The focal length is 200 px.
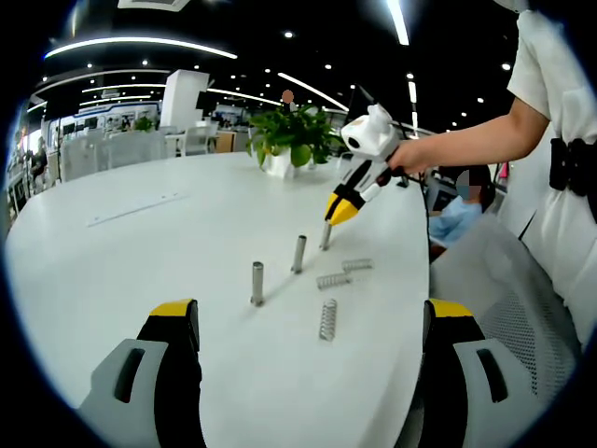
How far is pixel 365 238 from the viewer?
41.6cm

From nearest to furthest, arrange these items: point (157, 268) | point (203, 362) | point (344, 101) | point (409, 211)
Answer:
point (203, 362), point (157, 268), point (409, 211), point (344, 101)

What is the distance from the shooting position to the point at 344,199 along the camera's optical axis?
312 millimetres

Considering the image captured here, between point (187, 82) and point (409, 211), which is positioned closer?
point (409, 211)

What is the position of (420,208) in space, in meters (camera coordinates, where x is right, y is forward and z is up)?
(0.500, 0.766, 0.043)

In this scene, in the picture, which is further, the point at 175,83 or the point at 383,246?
the point at 175,83

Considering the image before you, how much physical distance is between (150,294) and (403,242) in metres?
0.495

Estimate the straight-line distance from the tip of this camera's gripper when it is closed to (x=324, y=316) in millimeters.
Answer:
113

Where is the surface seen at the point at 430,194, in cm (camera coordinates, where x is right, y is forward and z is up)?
(192.7, 262.2, 37.0)

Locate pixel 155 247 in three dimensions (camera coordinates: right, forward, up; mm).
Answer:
(-244, 248, -47)

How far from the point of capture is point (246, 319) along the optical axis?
18.8cm

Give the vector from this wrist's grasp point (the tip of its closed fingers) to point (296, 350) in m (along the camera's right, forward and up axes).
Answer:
(-0.014, 0.050, -0.073)

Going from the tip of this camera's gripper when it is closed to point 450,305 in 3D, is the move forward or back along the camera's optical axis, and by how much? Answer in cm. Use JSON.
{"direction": "back", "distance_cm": 3.6}

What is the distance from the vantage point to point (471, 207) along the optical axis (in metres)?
0.783

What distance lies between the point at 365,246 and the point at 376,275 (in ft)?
0.290

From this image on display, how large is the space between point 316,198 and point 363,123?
35.7 cm

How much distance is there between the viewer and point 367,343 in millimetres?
182

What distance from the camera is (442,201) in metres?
2.271

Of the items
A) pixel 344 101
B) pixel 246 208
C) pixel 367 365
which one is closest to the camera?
pixel 367 365

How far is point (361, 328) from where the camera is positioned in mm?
201

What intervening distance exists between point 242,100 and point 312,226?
6626 millimetres

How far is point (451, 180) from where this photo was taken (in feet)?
8.904

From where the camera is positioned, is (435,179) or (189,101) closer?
(435,179)

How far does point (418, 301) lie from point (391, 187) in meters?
0.926

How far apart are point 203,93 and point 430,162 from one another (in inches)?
164.25

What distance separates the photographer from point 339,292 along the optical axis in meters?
0.255

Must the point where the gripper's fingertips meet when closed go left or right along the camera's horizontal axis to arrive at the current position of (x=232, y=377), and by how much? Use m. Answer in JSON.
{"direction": "left", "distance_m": 0.069}
